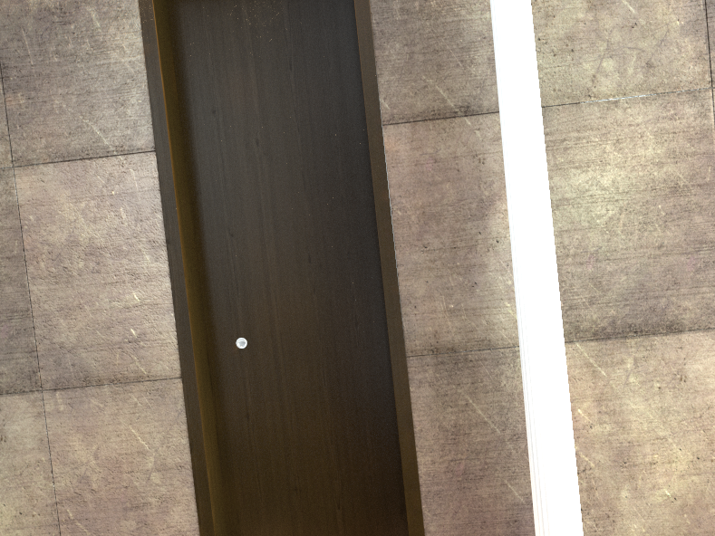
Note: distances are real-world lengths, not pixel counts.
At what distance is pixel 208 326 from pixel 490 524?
155 centimetres

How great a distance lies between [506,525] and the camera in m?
3.53

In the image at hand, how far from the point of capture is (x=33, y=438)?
11.8 feet

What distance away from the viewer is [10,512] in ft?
11.9

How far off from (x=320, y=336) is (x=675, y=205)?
5.41 ft

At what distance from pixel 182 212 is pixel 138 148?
1.10 feet

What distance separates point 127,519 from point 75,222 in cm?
135

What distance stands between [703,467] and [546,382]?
0.90m

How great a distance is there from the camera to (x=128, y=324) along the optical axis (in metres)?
3.53

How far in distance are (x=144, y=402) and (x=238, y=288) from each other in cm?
67

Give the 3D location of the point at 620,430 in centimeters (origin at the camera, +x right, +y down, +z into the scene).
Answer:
(113, 70, 348)

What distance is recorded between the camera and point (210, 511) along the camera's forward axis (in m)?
3.57

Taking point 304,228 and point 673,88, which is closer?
point 673,88

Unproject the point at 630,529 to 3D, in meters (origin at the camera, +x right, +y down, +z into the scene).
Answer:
(1.18, 1.13, 3.51)

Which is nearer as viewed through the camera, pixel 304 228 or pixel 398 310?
pixel 398 310

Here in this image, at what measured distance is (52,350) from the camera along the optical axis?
355 centimetres

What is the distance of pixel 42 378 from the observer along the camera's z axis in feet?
11.7

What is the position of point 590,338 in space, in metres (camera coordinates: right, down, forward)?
(0.99, 0.30, 3.46)

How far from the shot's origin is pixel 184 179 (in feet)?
12.0

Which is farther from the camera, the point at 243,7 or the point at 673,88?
the point at 243,7

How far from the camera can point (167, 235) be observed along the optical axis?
3493 mm
